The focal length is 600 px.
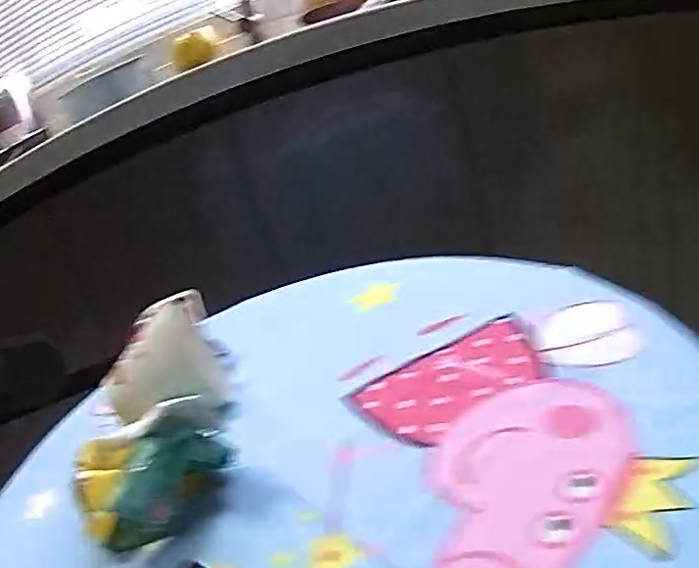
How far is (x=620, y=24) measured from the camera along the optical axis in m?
0.833

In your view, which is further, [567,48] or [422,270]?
[567,48]

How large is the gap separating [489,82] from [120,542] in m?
0.798

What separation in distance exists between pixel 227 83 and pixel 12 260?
0.484m

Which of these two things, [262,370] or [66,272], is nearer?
[262,370]

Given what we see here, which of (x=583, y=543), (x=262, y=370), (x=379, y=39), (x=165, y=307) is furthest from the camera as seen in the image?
(x=379, y=39)

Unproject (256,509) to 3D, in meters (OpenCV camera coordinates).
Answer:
(-0.056, 0.125, 0.323)

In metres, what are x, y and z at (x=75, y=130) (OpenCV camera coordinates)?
(-0.438, -0.254, 0.867)

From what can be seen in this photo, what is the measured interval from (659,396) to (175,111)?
800 mm

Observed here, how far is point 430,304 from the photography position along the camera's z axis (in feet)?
1.533

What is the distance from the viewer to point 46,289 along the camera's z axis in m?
0.977

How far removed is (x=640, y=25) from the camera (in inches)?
32.75

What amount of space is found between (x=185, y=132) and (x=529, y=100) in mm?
527

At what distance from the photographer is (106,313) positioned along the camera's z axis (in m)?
1.003

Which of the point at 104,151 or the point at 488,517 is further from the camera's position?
the point at 104,151

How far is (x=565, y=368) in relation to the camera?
339 millimetres

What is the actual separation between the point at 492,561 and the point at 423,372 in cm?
16.3

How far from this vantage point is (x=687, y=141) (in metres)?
0.909

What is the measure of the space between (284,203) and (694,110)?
27.72 inches

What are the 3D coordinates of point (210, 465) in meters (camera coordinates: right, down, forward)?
(-0.088, 0.107, 0.351)

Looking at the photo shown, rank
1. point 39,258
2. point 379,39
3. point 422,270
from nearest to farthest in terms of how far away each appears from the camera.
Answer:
1. point 422,270
2. point 379,39
3. point 39,258

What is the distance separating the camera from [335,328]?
0.482 m

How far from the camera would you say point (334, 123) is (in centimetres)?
89.6
